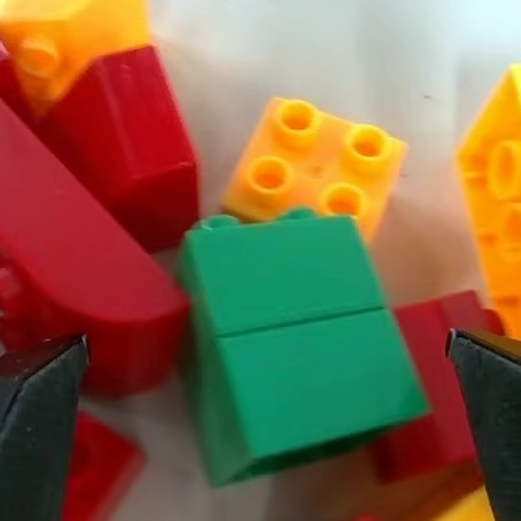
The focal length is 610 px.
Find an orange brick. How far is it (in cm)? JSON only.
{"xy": [313, 164], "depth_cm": 12.8}
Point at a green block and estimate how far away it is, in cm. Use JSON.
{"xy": [290, 339], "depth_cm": 9.8}
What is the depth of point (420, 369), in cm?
11.3
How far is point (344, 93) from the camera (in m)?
0.159
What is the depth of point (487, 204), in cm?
13.2
